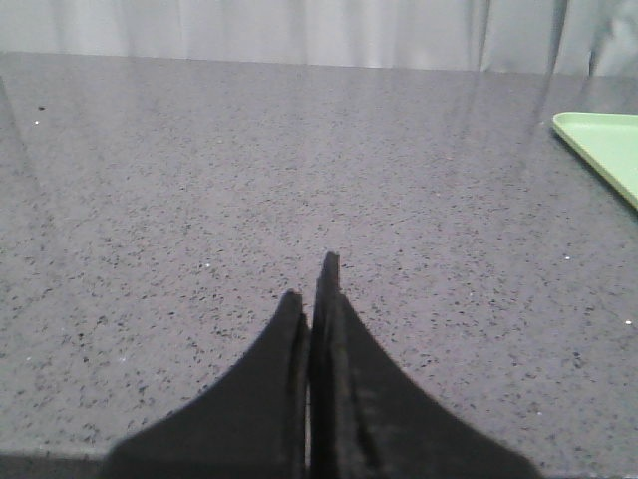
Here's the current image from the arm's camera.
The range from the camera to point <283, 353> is 85 mm.
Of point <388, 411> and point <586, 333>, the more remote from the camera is point <586, 333>.
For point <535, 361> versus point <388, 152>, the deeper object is point <388, 152>.
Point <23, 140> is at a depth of 449 mm.
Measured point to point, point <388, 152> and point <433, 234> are 140 mm apart.
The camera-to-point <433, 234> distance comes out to 334 mm.
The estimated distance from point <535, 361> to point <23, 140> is 451 mm.
